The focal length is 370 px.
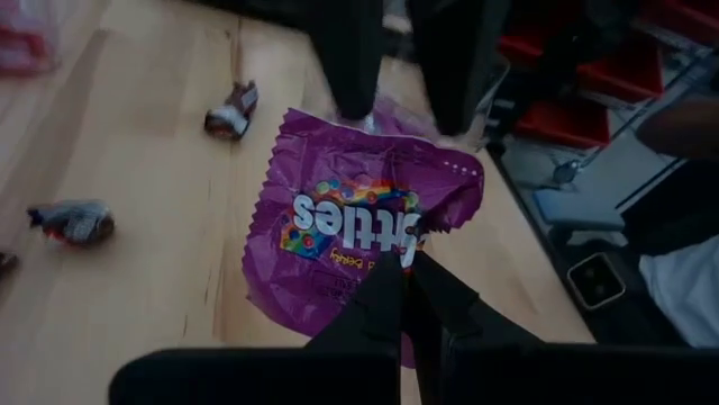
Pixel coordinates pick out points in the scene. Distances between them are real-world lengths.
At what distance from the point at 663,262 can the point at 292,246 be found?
0.810m

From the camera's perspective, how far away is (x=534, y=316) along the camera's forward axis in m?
0.336

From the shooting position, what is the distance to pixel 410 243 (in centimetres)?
10.6

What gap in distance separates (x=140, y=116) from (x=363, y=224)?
0.294 m

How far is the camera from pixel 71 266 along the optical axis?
0.220 meters

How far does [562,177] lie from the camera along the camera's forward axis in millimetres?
2063

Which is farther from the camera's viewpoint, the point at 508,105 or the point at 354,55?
the point at 508,105

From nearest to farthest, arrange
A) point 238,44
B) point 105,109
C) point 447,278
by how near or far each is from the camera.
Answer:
point 447,278, point 105,109, point 238,44

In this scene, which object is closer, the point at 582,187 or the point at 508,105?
the point at 508,105

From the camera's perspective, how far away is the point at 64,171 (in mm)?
258

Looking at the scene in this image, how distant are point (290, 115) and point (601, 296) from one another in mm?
353

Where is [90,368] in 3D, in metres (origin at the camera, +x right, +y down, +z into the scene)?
(-0.145, 0.087, 0.192)

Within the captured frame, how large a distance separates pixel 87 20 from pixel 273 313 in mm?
424

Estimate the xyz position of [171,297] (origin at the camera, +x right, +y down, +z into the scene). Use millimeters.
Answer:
(-121, 58, 230)

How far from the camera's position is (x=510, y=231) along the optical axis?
1.340 feet

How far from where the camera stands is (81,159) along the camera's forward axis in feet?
0.881

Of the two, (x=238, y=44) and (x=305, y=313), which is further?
(x=238, y=44)

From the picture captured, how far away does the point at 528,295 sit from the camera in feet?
1.156

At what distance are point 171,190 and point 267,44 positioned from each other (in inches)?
10.98

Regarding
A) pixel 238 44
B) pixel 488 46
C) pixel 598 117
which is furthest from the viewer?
pixel 598 117

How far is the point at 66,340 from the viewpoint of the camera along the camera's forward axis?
0.641 feet

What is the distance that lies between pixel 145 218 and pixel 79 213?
0.043 meters

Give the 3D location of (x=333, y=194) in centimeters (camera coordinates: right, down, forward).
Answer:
(-0.9, -0.4, 11.7)
